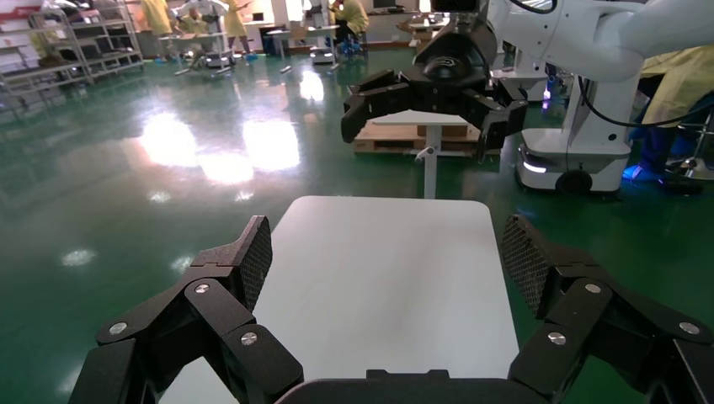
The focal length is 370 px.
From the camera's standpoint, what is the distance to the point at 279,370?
0.078 metres

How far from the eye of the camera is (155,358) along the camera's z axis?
9.6 cm

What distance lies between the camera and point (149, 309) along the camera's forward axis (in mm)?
100
